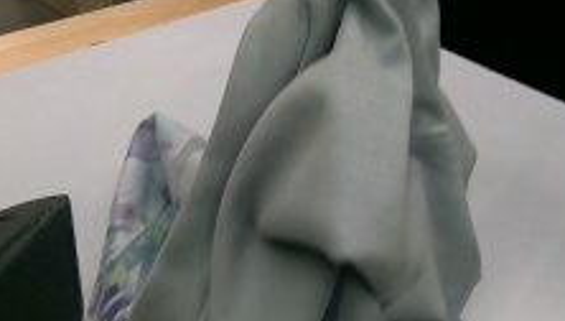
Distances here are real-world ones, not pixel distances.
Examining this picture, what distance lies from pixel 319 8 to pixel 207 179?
5.4 centimetres

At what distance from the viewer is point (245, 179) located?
137mm

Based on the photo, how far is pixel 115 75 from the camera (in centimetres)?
44.7

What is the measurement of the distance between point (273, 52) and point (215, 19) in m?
0.43

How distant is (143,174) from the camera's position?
0.26m

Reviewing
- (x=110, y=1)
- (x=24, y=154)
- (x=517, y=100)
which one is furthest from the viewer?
(x=110, y=1)

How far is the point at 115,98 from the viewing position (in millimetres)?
423

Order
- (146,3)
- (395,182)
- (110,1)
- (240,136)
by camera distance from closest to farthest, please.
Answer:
(395,182) < (240,136) < (146,3) < (110,1)

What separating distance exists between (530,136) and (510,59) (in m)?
0.47

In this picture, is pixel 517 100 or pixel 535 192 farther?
pixel 517 100

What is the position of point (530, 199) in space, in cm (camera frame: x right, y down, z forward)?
(17.4, 2.8, 38.5)

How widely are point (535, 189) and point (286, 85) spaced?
12.32 inches

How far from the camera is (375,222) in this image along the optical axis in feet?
0.39

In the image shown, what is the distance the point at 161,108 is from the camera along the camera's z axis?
16.48 inches

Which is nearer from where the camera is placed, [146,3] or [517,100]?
[517,100]

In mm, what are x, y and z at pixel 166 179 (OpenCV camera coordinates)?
(-55, 9, 261)

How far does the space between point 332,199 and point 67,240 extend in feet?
0.18

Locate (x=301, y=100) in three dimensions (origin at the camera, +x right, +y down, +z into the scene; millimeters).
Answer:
(4, -14, 128)

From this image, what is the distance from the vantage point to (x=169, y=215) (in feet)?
0.83

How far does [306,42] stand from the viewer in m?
0.14

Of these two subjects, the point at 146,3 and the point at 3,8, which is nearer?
the point at 146,3

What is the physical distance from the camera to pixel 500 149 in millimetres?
432

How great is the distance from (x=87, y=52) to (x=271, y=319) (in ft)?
1.29
